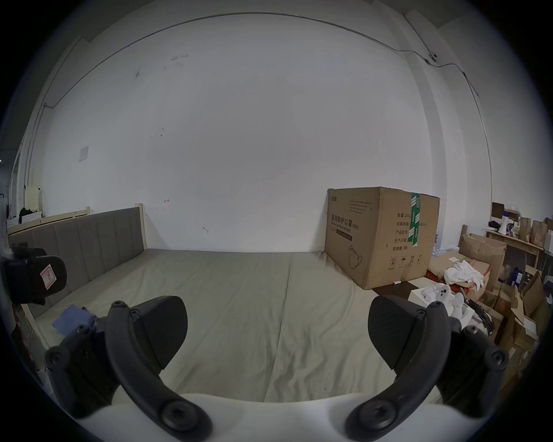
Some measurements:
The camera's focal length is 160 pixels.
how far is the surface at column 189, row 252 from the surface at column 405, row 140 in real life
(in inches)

87.1

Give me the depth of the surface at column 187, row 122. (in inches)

39.8

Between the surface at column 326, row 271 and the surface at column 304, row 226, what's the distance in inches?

16.9

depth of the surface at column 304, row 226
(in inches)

48.7

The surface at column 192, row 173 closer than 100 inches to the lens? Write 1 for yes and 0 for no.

1

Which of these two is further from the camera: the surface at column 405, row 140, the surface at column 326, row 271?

surface at column 405, row 140

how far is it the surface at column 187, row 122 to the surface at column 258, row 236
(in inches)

42.2

